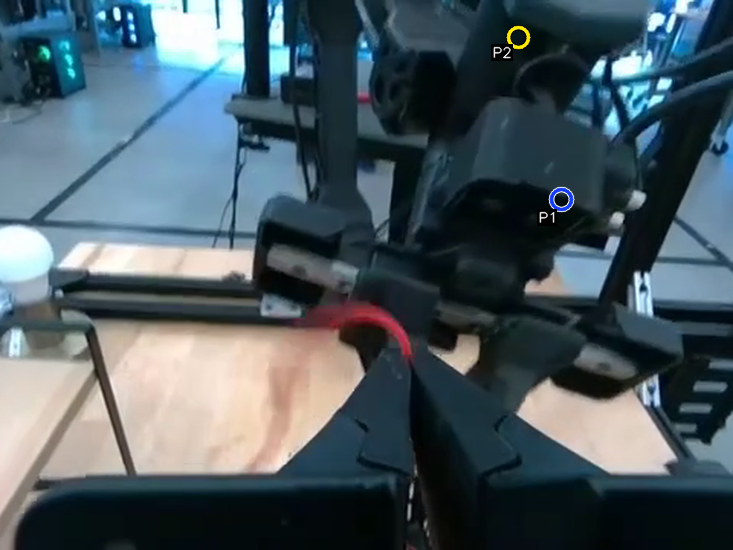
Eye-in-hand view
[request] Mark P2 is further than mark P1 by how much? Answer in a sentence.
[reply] Behind mark P1, at a greater camera distance, sits mark P2, by 3.2 cm.
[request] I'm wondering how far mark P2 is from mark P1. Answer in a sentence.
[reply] The distance of mark P1 from mark P2 is about 7.7 cm.
